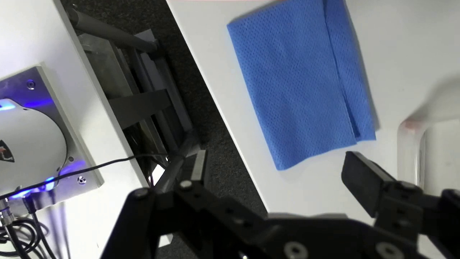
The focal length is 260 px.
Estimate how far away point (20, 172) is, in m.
0.483
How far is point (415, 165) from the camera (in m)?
0.324
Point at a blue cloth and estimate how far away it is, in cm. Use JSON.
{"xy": [293, 39], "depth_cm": 30.0}
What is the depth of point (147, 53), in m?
1.034
